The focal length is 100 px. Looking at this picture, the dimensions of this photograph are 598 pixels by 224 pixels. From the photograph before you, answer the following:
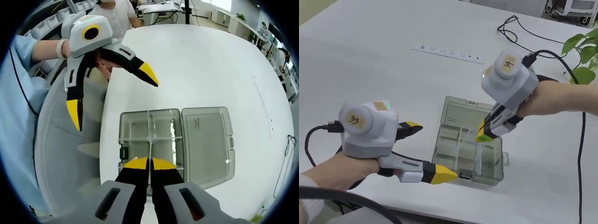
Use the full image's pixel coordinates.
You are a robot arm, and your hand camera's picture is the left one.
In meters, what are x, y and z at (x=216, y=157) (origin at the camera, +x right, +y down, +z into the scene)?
(0.131, 0.086, 0.150)

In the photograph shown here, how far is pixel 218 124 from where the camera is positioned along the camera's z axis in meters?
0.170

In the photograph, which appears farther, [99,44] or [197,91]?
[197,91]

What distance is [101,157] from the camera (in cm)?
20.9

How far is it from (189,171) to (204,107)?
5.03 inches

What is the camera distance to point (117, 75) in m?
0.297

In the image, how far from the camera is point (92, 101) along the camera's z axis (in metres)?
0.251

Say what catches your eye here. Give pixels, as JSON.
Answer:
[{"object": "clear divider", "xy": [149, 150]}]

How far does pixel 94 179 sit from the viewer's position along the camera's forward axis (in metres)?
0.214

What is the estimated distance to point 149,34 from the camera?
0.384 meters

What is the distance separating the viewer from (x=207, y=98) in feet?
0.722

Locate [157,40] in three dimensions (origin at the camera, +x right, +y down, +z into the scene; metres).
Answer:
(0.034, -0.328, 0.349)

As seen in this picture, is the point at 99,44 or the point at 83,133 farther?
the point at 83,133

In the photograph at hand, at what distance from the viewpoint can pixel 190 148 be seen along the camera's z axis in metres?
0.162

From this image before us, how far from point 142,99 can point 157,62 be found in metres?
0.143

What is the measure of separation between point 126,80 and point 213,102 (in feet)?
0.830

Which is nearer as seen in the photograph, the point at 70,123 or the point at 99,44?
the point at 99,44

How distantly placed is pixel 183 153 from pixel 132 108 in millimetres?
158
